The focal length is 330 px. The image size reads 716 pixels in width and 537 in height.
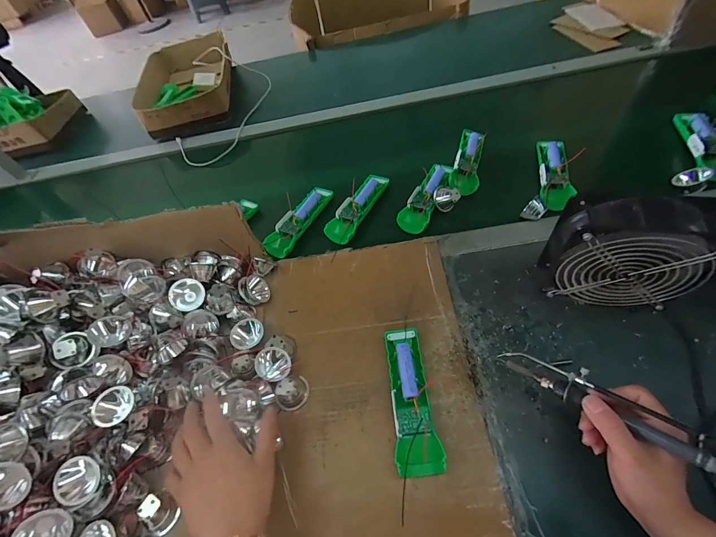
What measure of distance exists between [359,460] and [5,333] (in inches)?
15.90

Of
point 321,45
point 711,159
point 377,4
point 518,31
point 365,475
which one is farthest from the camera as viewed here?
point 377,4

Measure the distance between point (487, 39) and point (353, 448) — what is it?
82.8cm

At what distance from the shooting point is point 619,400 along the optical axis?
0.291 metres

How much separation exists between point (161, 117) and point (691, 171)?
914 millimetres

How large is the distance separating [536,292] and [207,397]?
0.415m

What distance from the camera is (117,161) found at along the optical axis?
79.4 cm

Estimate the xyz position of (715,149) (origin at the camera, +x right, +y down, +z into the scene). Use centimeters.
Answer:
(41.9, -14.0, 38.4)

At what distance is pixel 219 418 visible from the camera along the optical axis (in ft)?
1.144

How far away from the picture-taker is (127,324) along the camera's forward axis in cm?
41.9

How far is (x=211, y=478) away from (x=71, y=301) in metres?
0.288

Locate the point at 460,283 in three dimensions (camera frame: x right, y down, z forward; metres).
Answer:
(0.146, 0.022, 0.467)

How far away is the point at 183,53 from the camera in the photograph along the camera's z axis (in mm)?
889

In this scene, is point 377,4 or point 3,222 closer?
point 3,222

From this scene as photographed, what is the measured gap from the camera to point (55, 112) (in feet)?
2.596

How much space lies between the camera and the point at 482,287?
1.502ft

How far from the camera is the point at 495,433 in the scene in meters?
0.360

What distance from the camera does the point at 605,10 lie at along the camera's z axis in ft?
2.048

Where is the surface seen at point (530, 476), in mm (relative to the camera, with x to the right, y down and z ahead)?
(175, 212, 332)

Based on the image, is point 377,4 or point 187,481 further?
point 377,4

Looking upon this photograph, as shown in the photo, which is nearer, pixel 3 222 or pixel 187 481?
pixel 187 481

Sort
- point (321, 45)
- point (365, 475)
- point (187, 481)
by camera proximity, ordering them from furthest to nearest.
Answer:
point (321, 45), point (365, 475), point (187, 481)

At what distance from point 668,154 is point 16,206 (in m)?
1.479
